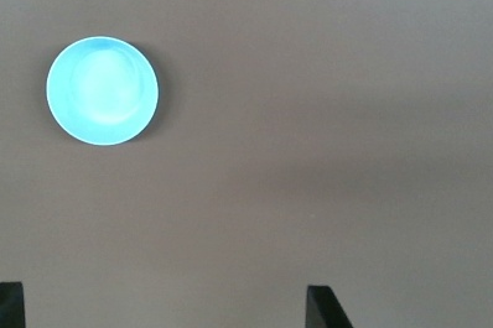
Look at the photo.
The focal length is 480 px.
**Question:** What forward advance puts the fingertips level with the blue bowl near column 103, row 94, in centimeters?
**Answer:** Close to 40.5 cm.

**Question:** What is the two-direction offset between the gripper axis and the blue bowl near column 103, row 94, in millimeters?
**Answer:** It's 100 mm left and 45 mm up.

